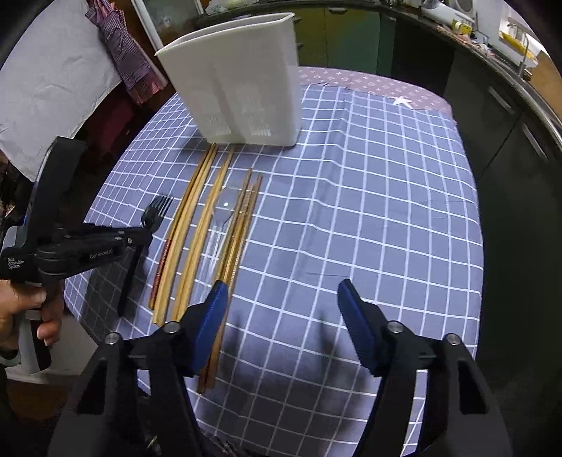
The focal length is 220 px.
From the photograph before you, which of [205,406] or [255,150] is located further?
[255,150]

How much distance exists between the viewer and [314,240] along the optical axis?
0.22 meters

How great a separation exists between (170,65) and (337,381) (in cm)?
37.0

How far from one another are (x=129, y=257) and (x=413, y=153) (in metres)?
0.43

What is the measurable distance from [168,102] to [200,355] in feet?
1.90

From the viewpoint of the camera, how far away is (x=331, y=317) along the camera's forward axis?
0.19 m

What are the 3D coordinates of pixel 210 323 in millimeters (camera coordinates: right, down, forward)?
(-30, 40, 85)

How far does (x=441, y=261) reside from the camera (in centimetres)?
18.8

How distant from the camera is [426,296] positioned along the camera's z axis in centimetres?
17.8

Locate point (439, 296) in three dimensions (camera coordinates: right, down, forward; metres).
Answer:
(0.170, 0.068, 0.174)

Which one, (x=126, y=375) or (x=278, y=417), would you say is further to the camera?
(x=278, y=417)

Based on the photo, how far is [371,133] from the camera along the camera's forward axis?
27.2 centimetres

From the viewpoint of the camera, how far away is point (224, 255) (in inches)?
9.20

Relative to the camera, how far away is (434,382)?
4.9 cm

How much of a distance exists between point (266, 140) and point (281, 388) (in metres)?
0.29

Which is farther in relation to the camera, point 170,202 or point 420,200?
point 170,202

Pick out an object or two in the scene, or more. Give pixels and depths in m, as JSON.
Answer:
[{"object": "utensil holder", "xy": [242, 88], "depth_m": 0.190}, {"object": "checked tablecloth", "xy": [369, 211], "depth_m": 0.226}]

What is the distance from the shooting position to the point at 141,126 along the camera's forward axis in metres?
1.18
